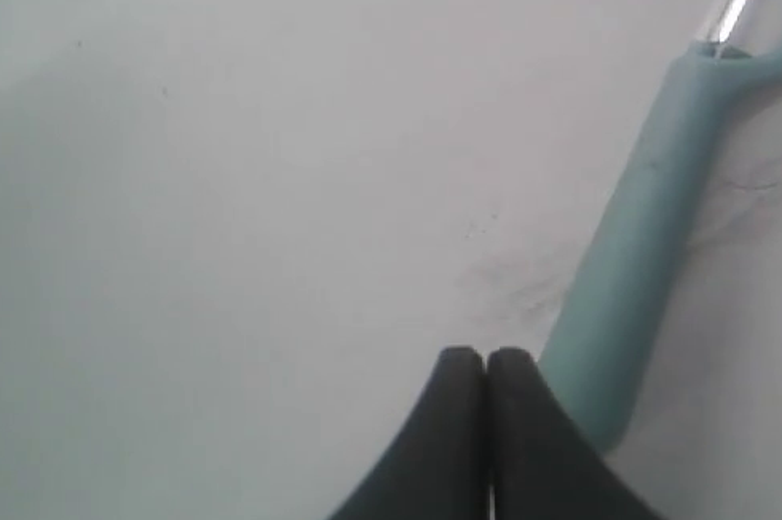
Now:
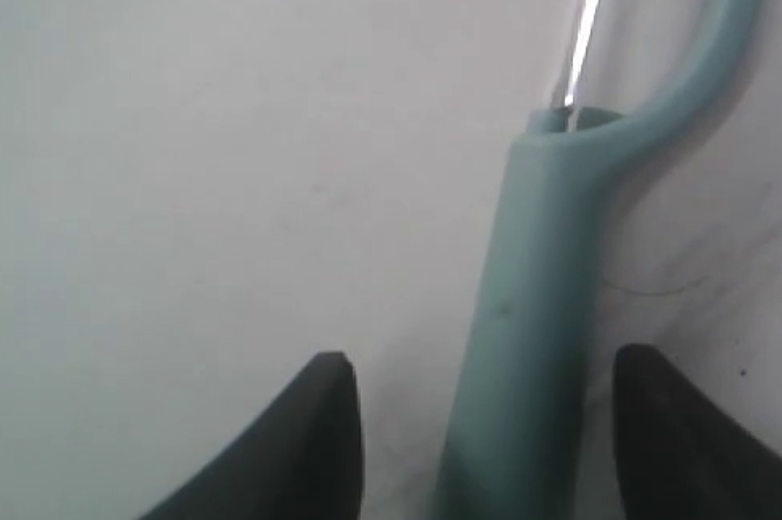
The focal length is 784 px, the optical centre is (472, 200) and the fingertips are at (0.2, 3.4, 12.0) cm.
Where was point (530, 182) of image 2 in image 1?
[689, 84]
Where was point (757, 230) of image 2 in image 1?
out of view
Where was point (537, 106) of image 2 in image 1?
[695, 38]
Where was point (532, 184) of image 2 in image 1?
[689, 86]
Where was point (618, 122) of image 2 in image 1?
[750, 59]
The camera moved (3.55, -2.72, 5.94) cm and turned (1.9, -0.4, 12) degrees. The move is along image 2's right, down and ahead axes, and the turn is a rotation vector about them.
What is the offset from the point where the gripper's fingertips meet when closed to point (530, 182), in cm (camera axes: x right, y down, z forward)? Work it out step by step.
Same point in image 1: (689, 84)
Lens distortion: small
Without the rotation = (689, 84) rotated by (-1.9, 0.4, -12) degrees = (668, 67)
Parallax in x = 668 - 530 = 138 px
Pixels from centre = 668 - 472 = 196 px
Depth = (focal length × move right - pixels from centre × move ahead) / parallax = (784 × 3.55 - 196 × 5.94) / 138 = (2783.2 - 1164.24) / 138 = 1618.96 / 138 = 11.7 cm
Right of the camera = (x - centre x) × depth / focal length = (530 - 472) × 11.7 / 784 = 0.9 cm
Down from the camera = (y - centre y) × depth / focal length = (182 - 200) × 11.7 / 784 = -0.3 cm
Offset = (right, down, depth) - fingertips = (0.9, -0.3, 11.7) - (0.2, 3.4, 12.0) = (0.7, -3.7, -0.3) cm
Between the fingers? no
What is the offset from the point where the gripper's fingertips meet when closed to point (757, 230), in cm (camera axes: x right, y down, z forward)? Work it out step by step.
Same point in image 1: out of view, so can't triangulate
Depth ≈ 13.5 cm
Right of the camera = (x - centre x) × depth / focal length = (757 - 472) × 13.5 / 784 = 4.9 cm
Down from the camera = (y - centre y) × depth / focal length = (230 - 200) × 13.5 / 784 = 0.5 cm
Offset = (right, down, depth) - fingertips = (4.9, 0.5, 13.5) - (0.2, 3.4, 12.0) = (4.7, -2.9, 1.5) cm
Between the fingers? no
